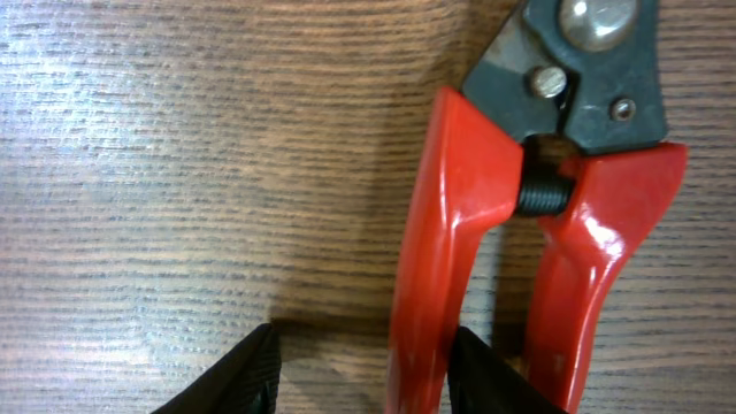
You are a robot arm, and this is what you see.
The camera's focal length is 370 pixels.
At what distance from the camera does the point at <418, 334> appear?
=> ~0.075 m
Need the camera-distance difference: the point at <196, 345> minus the point at <473, 355>.
=> ~0.023 m
Between the point at <441, 332> and the point at <137, 121>, how far is it?
=> ~0.081 m
Camera-to-point at <137, 121> range?
=> ~0.084 m
How far is the point at <441, 332> from where the picture was taken?
=> ~0.076 m
Range to the point at <90, 132>?
=> ~0.084 m
0.1 m: is the point at <450, 183> farther than that from the camera? Reply YES or NO.
=> NO
